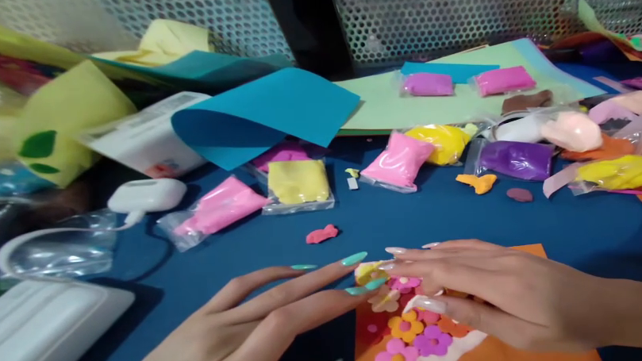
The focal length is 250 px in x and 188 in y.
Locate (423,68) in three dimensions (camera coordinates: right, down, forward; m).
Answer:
(0.154, -0.226, 0.402)

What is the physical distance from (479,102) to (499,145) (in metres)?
0.12

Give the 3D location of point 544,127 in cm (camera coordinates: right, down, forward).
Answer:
(21.2, -7.8, 20.7)

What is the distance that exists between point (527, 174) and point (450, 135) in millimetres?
91

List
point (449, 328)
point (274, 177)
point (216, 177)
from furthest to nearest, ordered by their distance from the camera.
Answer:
1. point (216, 177)
2. point (274, 177)
3. point (449, 328)

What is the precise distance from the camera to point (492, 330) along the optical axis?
9.0 centimetres

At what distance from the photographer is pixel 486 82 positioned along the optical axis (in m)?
0.31

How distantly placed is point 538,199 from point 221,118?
0.30 meters

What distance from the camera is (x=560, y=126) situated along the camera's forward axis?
0.643 ft

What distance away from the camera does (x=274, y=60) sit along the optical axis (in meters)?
0.41

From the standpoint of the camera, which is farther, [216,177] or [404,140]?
[216,177]

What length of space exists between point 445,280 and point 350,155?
0.722ft

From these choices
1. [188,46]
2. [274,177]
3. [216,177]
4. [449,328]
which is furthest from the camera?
[188,46]

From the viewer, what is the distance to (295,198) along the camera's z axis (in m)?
0.26

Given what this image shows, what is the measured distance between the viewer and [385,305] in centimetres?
15.5

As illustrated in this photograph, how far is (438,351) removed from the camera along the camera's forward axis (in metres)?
0.12

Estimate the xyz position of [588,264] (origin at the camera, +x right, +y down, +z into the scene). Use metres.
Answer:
(0.187, 0.077, 0.118)

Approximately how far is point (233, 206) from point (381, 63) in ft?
1.26

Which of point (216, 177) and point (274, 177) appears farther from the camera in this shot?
point (216, 177)

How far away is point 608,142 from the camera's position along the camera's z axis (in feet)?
0.58

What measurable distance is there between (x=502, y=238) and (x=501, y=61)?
1.247 feet

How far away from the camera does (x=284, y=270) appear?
0.17 m

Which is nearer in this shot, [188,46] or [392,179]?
[392,179]
